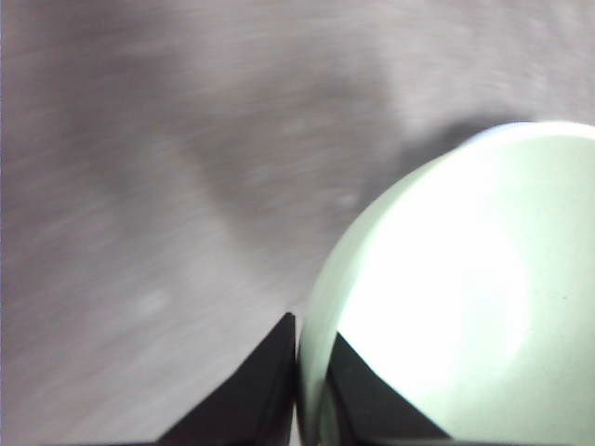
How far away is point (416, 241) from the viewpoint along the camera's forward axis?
0.463ft

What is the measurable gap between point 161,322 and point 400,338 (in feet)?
0.459

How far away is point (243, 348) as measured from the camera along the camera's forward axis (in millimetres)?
241

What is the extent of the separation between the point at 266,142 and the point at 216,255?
0.243 ft

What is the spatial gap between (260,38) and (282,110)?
0.045 meters

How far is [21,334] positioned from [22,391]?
2.8cm

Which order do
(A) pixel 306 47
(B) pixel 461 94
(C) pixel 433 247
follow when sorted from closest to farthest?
(C) pixel 433 247 → (A) pixel 306 47 → (B) pixel 461 94

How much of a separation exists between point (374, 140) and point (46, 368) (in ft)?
0.740

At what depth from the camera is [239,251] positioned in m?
0.245

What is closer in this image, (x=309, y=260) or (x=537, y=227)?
(x=537, y=227)

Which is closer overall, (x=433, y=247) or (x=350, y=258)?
(x=350, y=258)

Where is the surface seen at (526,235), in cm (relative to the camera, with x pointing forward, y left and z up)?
(14.6, -7.7, -0.4)

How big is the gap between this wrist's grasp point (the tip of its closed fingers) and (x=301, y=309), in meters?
0.133

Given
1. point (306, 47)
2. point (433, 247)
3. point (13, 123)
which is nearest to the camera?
point (433, 247)

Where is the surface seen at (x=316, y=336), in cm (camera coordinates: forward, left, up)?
(9.6, -0.3, -2.6)

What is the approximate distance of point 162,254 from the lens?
23.2 centimetres

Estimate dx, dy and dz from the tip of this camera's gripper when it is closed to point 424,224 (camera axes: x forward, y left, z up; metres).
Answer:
(0.016, -0.038, 0.029)

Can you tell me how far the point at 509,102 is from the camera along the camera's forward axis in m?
0.314

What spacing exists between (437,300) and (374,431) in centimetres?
8.9

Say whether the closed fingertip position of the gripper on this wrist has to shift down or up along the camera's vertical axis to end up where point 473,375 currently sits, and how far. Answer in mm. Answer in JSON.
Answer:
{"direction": "down", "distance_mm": 25}

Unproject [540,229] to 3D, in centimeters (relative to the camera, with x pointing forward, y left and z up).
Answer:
(14.4, -8.0, -0.2)

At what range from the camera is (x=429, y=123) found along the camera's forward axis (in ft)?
0.957

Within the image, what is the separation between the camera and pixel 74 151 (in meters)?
0.222

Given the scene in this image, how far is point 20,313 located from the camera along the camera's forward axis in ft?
0.689

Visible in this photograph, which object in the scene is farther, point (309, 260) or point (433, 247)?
point (309, 260)

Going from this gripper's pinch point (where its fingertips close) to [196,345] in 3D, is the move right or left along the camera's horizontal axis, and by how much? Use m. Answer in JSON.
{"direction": "left", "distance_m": 0.061}

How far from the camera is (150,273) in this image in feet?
0.752
